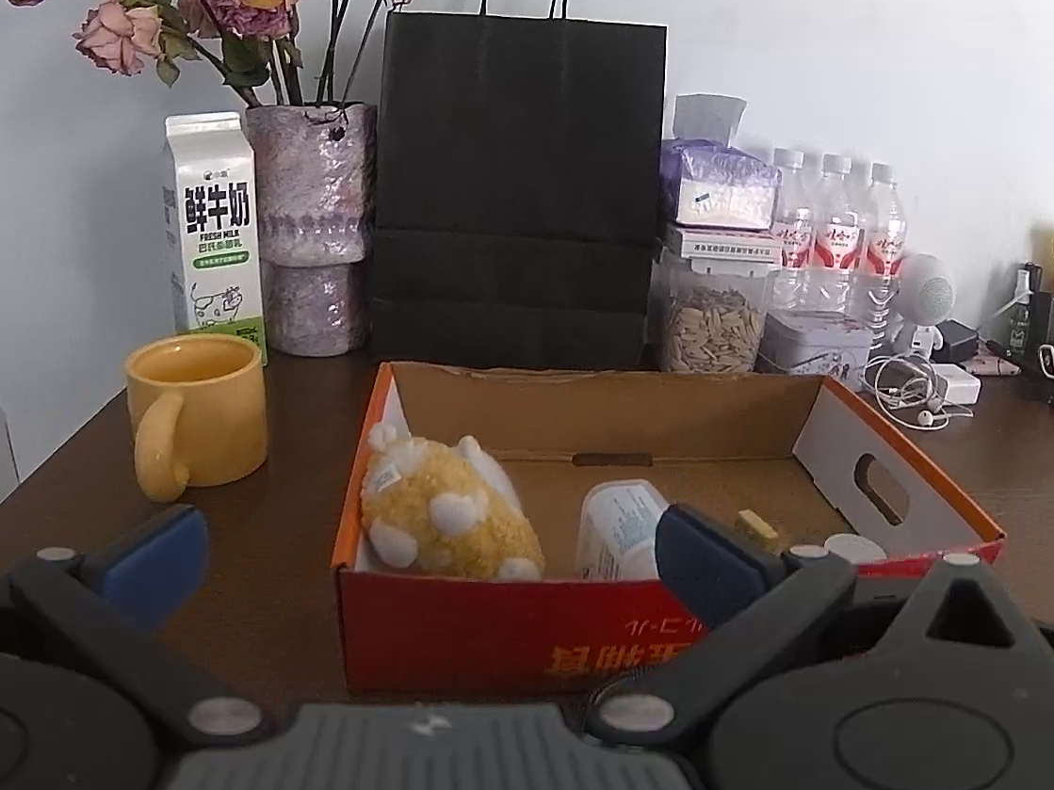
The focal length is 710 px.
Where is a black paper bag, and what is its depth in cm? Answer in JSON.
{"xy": [518, 190], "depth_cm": 61.9}
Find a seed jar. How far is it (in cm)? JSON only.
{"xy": [713, 313], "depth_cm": 62.6}
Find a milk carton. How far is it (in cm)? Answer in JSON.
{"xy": [214, 237], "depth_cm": 59.2}
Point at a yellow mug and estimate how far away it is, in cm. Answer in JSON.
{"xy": [198, 421], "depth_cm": 42.8}
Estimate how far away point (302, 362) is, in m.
0.668
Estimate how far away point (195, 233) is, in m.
0.581
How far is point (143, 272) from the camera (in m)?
0.786
